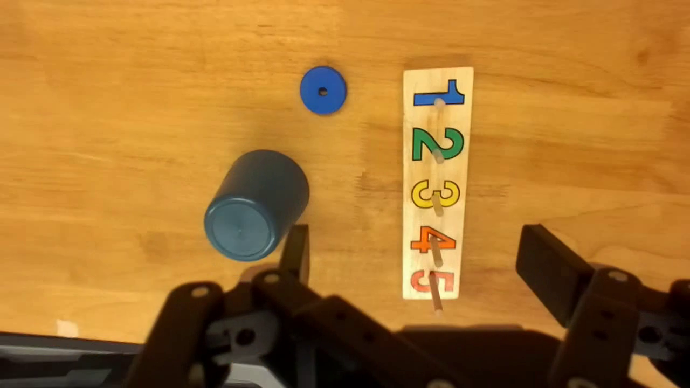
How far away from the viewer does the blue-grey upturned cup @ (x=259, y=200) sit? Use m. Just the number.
0.283
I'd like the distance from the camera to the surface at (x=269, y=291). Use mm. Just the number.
108
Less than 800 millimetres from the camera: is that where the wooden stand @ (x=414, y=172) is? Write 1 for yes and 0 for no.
1
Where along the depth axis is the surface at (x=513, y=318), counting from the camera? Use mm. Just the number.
398
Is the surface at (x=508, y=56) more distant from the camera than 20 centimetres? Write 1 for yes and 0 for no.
1
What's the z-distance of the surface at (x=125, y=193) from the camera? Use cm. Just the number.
38.0
